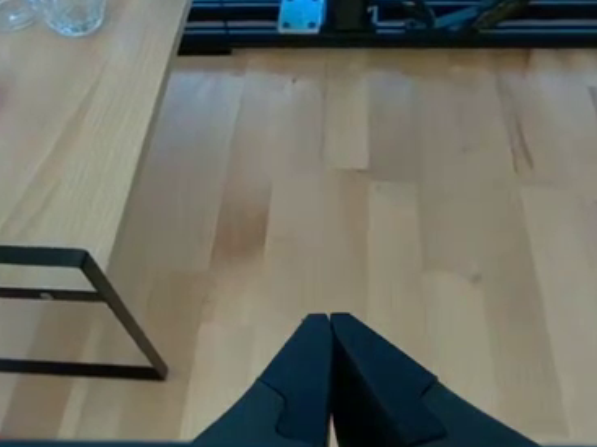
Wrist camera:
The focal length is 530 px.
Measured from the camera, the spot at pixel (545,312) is 431 mm away.
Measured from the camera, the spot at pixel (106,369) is 409 mm away.
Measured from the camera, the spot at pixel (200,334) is 428 mm away.
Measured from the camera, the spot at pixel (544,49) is 621 mm away.
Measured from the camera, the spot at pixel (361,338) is 92 mm away.
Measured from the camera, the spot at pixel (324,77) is 605 mm away.
